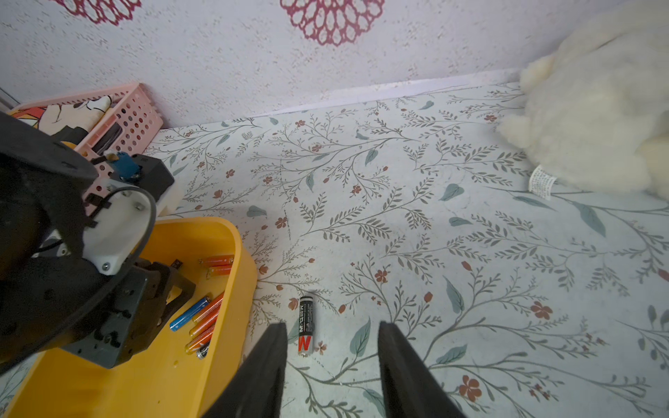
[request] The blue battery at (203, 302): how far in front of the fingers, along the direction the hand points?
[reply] Approximately 0.121 m.
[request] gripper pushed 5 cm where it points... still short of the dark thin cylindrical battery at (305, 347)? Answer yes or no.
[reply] Yes.
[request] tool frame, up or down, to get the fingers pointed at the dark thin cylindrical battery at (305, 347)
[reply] It's down in the gripper's frame.
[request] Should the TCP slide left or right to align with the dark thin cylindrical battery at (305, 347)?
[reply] Left, that's it.
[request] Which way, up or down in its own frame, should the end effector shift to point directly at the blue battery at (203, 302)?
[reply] Move down.
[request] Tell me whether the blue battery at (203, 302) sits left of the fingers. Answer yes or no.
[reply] Yes.
